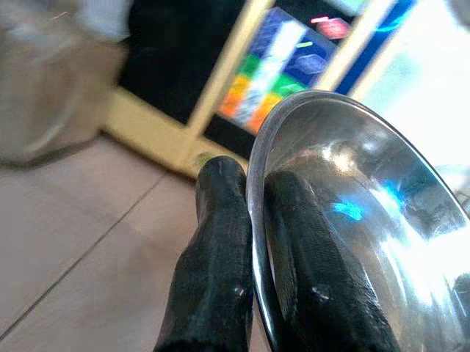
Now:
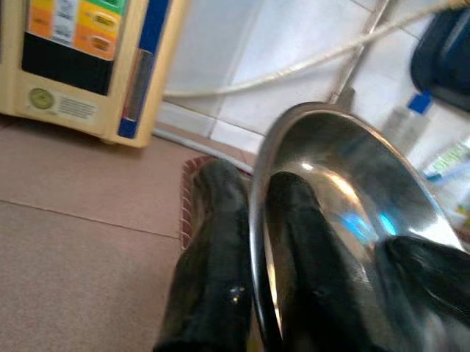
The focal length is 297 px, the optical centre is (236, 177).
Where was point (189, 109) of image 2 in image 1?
hidden
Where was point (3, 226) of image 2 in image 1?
hidden
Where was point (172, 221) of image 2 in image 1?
hidden
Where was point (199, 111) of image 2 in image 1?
hidden
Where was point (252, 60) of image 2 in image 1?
hidden
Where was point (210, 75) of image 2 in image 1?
hidden
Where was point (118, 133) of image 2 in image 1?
hidden
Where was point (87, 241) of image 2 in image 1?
hidden
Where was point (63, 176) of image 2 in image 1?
hidden
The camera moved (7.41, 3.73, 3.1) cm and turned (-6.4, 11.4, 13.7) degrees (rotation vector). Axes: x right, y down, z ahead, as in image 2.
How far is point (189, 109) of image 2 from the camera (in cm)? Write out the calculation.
In image 1: hidden, so can't triangulate
Estimated depth ≈ 46.3 cm
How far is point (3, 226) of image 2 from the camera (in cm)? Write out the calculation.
In image 1: hidden, so can't triangulate
Estimated depth ≈ 18.7 cm
